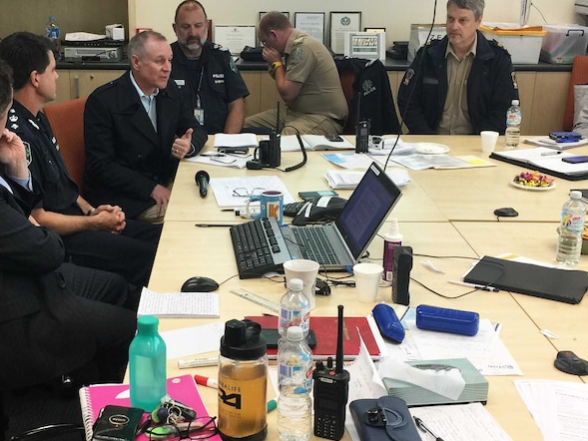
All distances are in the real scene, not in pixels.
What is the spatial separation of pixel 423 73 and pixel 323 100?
2.03ft

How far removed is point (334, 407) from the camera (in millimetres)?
1275

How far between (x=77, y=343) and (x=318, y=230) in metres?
0.77

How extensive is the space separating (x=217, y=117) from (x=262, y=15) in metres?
1.20

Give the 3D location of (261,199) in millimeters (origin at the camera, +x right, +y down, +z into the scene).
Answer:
(-103, -67, 2428)

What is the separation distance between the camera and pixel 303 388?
1.31m

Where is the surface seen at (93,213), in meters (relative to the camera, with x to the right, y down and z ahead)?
(-0.73, -0.03, 2.80)

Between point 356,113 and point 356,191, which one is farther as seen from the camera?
point 356,113

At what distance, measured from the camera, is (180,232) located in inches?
93.1

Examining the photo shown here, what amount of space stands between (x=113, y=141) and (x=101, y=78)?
5.90 ft

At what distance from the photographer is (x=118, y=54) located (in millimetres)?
5026

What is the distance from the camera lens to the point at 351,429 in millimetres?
1320

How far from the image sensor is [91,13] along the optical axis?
532 centimetres

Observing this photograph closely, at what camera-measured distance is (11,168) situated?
2.38 meters

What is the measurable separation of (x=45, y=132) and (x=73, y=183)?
248 mm

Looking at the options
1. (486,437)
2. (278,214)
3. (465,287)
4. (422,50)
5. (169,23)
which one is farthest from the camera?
(169,23)

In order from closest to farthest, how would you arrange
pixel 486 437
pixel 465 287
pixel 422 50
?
pixel 486 437 → pixel 465 287 → pixel 422 50

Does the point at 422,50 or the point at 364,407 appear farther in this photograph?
the point at 422,50

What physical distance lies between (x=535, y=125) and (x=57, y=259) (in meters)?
4.03

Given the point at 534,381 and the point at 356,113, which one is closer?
the point at 534,381

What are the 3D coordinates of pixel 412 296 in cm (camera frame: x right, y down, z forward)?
(29, 19, 191)

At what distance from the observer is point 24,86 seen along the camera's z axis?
2655mm

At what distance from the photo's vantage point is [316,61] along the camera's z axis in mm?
4444
